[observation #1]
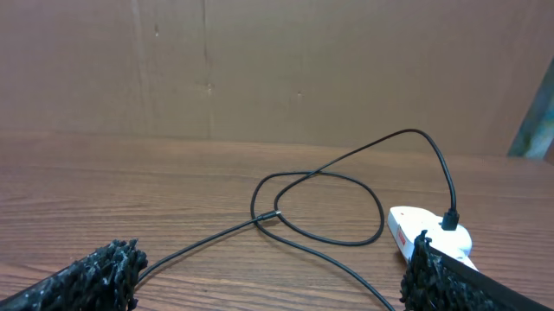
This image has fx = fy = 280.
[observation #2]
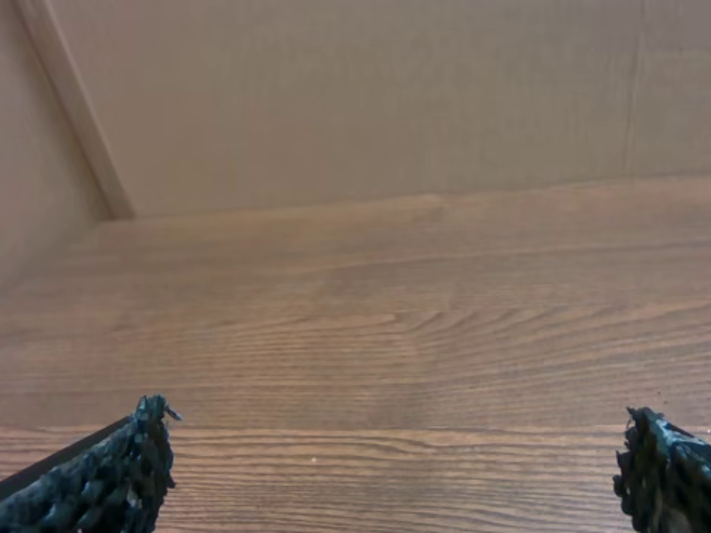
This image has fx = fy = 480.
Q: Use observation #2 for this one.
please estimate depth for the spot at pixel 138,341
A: 0.453 m or so.
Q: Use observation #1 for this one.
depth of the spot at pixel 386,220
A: Looks like 0.401 m.
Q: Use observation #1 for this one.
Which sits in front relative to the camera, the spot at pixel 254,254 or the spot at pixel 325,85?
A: The spot at pixel 254,254 is closer to the camera.
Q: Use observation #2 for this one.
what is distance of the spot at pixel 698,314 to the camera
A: The camera is 0.335 m from the spot at pixel 698,314.
